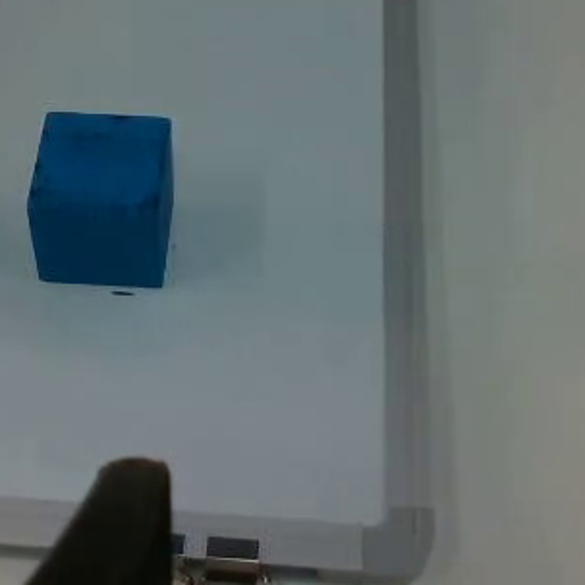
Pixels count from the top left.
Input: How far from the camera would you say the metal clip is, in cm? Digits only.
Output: 39.4
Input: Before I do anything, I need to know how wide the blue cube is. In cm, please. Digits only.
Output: 5.4
